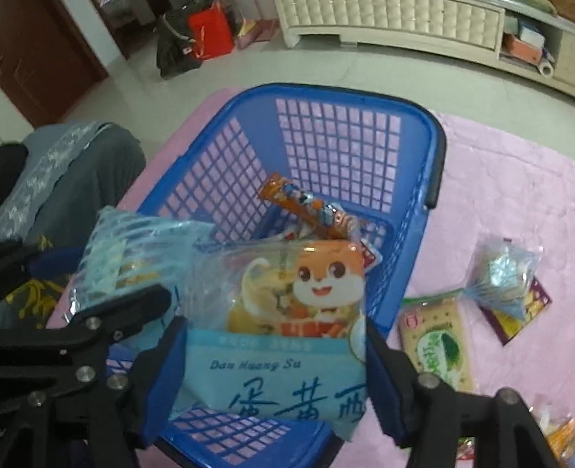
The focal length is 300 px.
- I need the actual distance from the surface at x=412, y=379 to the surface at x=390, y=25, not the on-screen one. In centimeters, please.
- Close to 152.5 cm.
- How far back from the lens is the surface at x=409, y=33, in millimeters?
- Around 1090 mm.
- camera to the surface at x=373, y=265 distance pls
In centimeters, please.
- 25.9 cm.
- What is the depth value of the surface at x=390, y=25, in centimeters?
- Depth: 110.4 cm.
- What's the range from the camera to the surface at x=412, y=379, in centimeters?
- 7.6 cm from the camera.
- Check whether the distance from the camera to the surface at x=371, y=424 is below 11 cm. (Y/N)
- N
